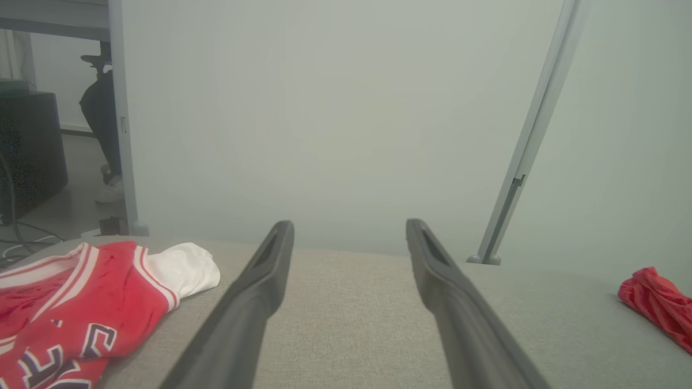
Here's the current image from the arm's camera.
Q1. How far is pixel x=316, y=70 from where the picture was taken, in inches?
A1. 25.5

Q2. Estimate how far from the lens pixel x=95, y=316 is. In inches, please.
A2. 9.1

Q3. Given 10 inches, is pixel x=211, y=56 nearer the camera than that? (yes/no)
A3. No.

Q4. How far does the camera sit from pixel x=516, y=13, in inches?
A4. 24.9

